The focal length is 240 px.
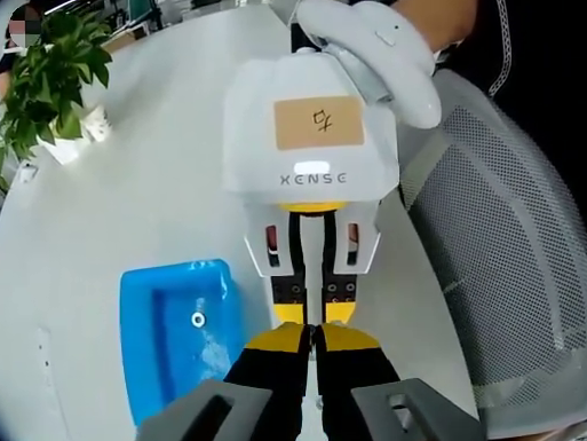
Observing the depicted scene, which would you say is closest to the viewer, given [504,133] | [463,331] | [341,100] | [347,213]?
[341,100]

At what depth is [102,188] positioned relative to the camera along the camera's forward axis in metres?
0.33

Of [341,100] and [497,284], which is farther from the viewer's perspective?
[497,284]

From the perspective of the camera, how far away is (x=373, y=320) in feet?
0.72

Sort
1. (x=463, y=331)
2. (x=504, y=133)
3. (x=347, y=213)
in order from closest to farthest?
(x=347, y=213) < (x=504, y=133) < (x=463, y=331)

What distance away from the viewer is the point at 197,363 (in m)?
0.20

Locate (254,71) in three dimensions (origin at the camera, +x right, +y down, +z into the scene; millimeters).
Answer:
(-14, -51, 72)

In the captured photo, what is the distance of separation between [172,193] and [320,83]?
30.4 centimetres

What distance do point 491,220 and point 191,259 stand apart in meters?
0.34

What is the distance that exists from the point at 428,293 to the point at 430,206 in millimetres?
121

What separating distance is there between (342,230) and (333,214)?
0.01 m

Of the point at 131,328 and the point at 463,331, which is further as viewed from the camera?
the point at 463,331

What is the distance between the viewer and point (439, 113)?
63 mm

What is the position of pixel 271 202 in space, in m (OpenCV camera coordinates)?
(-0.007, -0.006, 0.074)

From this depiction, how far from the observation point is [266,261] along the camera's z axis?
152 millimetres

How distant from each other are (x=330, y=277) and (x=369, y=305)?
0.337ft

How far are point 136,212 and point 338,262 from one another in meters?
0.30

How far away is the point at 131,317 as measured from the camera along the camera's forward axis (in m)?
0.19

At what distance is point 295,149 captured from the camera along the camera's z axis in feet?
0.21

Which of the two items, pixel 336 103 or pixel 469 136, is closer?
pixel 336 103

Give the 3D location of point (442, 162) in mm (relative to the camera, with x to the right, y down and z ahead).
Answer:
(193, -76, 266)

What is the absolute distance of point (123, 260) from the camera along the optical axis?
260mm

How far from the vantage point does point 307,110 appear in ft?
0.21
